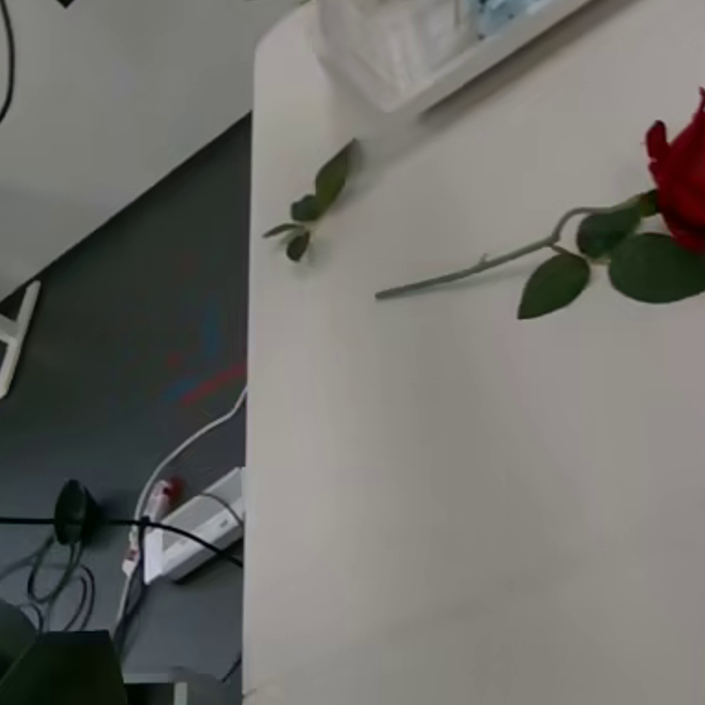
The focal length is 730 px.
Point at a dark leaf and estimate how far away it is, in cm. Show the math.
Position in the image: (646, 266)
Endpoints: (652, 302), (680, 246)
Span in the image = √((680 - 652)² + (302 - 246)²) = 63 px
Actual span ≈ 4.1 cm
Depth = focal length × actual span / span in the image = 730 × 4.1 / 63 = 47.5 cm
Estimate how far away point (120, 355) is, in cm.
238.7
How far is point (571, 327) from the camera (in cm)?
47.0
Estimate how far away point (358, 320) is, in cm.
59.8
